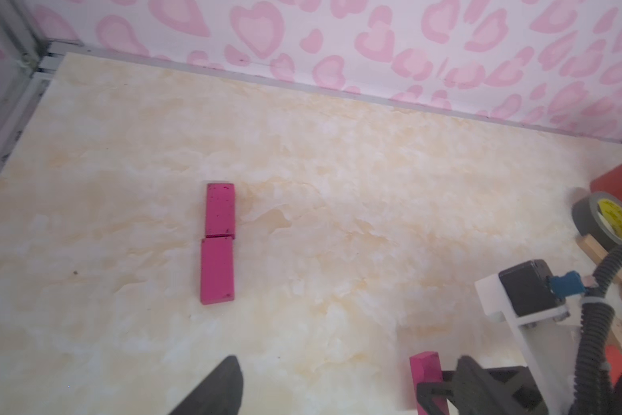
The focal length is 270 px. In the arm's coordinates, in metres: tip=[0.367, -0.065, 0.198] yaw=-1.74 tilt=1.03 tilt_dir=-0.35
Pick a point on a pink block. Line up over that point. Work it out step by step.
Pink block: at (218, 245)
Spot straight below the gripper: (292, 380)
Error right in the picture: about -0.087 m
Error up in the picture: about 0.112 m
Picture right, in the arm's axes = (cos(yaw), sin(yaw)) = (cos(-1.74), sin(-1.74)) = (-0.168, -0.986)
Picture up, in the arm's axes = (-sin(yaw), cos(yaw)) = (0.986, -0.168)
Move = error right * picture right + error up * picture up = -0.087 * (-0.168, -0.986) + 0.112 * (0.986, -0.168) = (0.125, 0.067) m
Target = tip + move = (0.367, -0.065) + (0.125, 0.067) = (0.492, 0.002) m
Distance to move = sqrt(0.125^2 + 0.067^2) = 0.142 m
Lined up before the move (within 0.02 m)? 0.142 >= 0.02, so no
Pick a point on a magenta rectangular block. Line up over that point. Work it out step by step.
Magenta rectangular block: at (221, 192)
Spot straight below the gripper: (292, 380)
Error right in the picture: about -0.097 m
Error up in the picture: about 0.171 m
Picture right, in the arm's axes = (cos(yaw), sin(yaw)) = (cos(-1.74), sin(-1.74)) = (-0.168, -0.986)
Picture up, in the arm's axes = (-sin(yaw), cos(yaw)) = (0.986, -0.168)
Move = error right * picture right + error up * picture up = -0.097 * (-0.168, -0.986) + 0.171 * (0.986, -0.168) = (0.185, 0.067) m
Target = tip + move = (0.367, -0.065) + (0.185, 0.067) = (0.552, 0.002) m
Distance to move = sqrt(0.185^2 + 0.067^2) = 0.197 m
Lined up before the move (within 0.02 m)? 0.197 >= 0.02, so no
